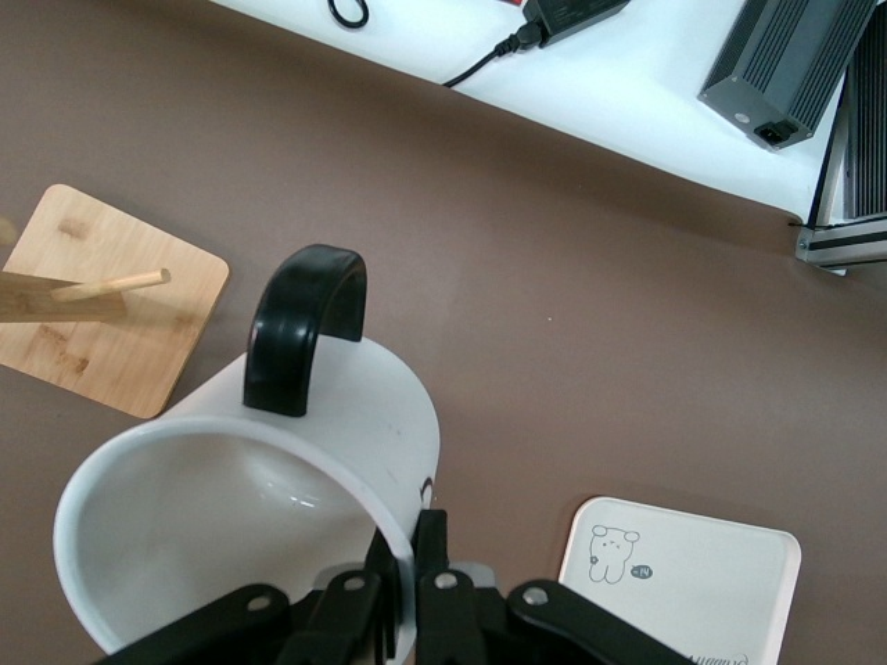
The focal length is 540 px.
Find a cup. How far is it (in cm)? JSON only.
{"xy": [266, 484], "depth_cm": 20.8}
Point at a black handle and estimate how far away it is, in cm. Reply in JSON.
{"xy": [315, 294], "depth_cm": 13.1}
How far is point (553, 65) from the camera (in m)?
0.567
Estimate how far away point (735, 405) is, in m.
0.624
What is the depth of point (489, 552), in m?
0.562
